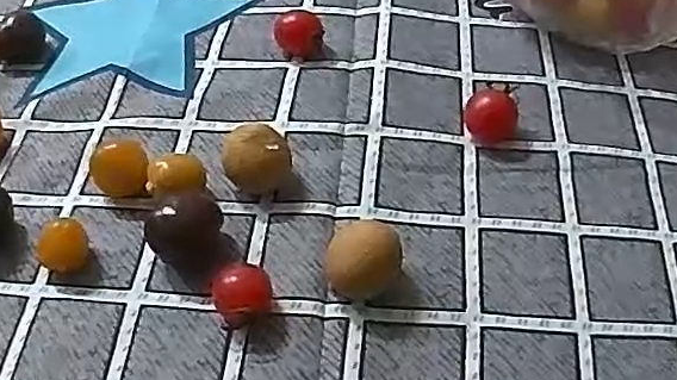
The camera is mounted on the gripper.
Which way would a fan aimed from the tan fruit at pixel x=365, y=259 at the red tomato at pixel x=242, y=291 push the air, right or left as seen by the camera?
Left
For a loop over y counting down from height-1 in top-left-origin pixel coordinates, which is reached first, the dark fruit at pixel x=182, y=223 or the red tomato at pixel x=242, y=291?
The red tomato
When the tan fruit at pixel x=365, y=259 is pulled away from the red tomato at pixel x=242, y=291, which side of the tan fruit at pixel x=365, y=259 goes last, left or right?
Left
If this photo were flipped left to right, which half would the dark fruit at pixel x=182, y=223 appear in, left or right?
Right
